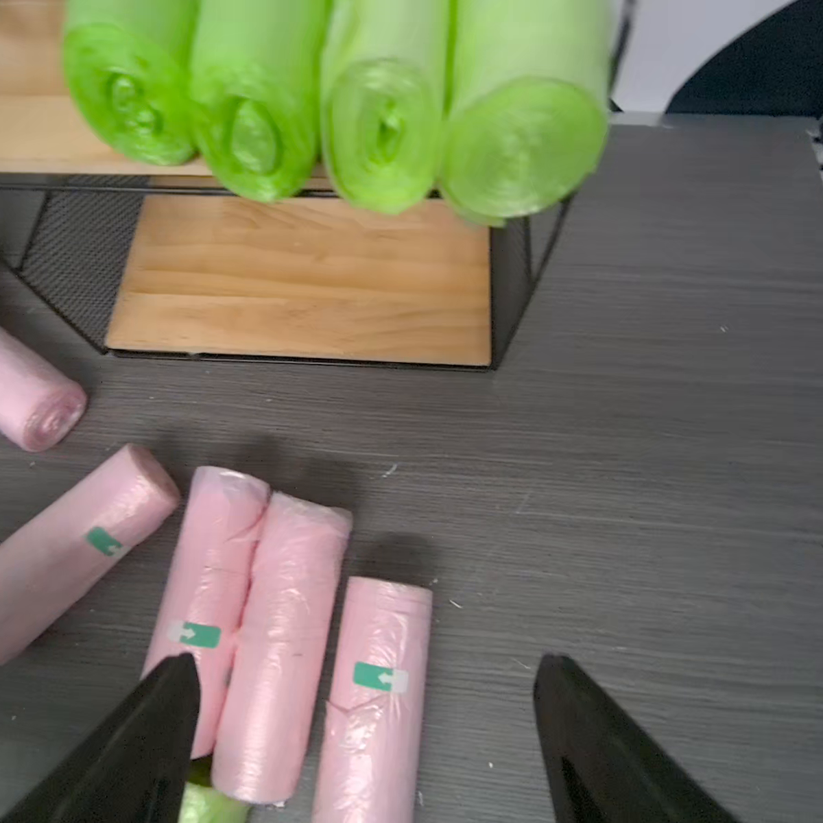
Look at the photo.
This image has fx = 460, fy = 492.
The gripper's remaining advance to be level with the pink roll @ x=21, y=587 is 0.126 meters.
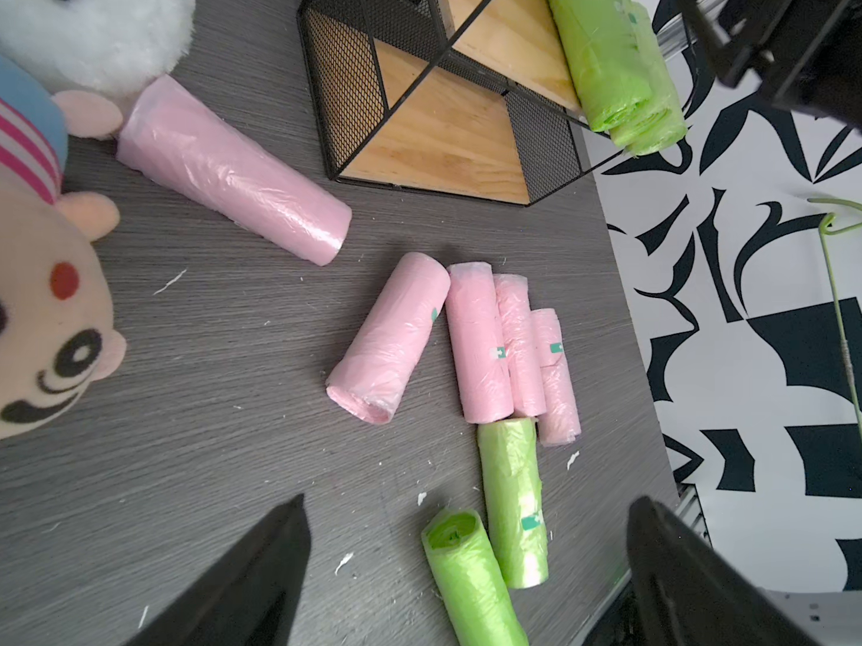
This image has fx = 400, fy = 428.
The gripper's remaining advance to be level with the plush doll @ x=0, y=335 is 0.056 meters.
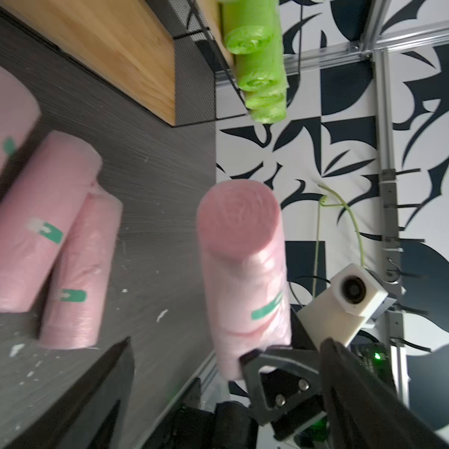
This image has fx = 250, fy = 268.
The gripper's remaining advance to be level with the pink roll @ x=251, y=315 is 0.042 meters.
